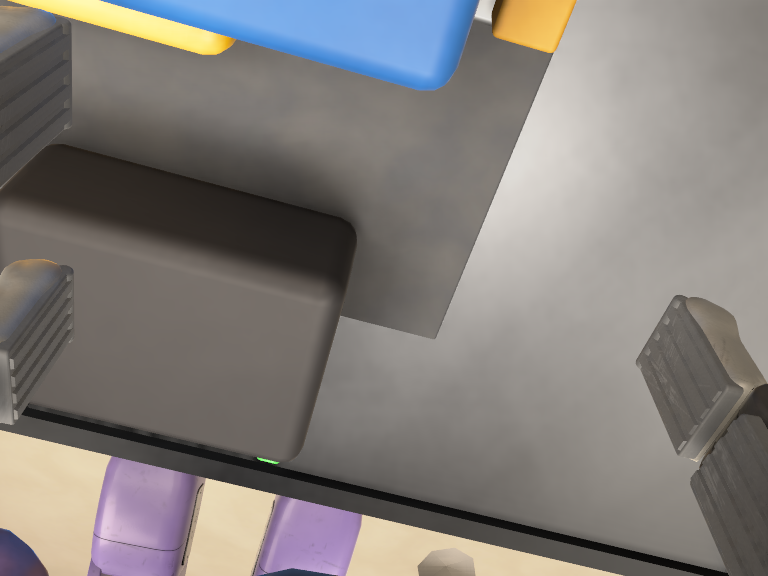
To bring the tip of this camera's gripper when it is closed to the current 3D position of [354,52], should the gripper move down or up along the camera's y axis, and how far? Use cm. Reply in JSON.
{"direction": "up", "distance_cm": 5.1}

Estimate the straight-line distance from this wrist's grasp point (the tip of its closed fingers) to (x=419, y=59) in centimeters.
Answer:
5.3

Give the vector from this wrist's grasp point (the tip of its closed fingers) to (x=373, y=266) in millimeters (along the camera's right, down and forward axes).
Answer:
(-3, -5, 172)

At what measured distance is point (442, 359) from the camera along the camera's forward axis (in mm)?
362

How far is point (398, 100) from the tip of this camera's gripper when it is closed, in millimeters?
137

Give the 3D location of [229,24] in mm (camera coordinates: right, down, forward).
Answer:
(-37, -63, 169)

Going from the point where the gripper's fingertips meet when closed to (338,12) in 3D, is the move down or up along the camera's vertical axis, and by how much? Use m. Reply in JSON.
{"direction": "up", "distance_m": 0.059}

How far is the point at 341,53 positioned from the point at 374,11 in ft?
0.04

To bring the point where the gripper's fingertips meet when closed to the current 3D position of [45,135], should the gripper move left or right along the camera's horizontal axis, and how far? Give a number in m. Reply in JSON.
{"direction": "left", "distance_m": 0.058}

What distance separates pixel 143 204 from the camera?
0.28 metres

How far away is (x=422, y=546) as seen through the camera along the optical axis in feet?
6.34

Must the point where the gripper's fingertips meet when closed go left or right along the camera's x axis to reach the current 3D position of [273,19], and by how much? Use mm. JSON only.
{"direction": "left", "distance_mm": 25}

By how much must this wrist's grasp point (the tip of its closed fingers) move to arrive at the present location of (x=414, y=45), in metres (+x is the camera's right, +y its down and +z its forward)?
(0.009, -0.052, 0.013)

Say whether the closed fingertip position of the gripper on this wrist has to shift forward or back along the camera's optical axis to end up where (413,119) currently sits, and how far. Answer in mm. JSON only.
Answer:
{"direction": "forward", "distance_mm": 124}

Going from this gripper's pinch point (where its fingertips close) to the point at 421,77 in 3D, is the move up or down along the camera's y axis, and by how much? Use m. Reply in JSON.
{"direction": "up", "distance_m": 0.046}

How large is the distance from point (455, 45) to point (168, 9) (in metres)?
0.07

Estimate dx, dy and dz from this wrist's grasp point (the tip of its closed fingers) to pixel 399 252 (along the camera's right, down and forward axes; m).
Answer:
(0.008, -0.011, 0.165)

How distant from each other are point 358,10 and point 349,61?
0.01 metres

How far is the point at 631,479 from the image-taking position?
40.7cm

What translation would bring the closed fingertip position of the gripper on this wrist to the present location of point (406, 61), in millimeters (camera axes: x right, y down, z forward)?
(7, -49, 16)
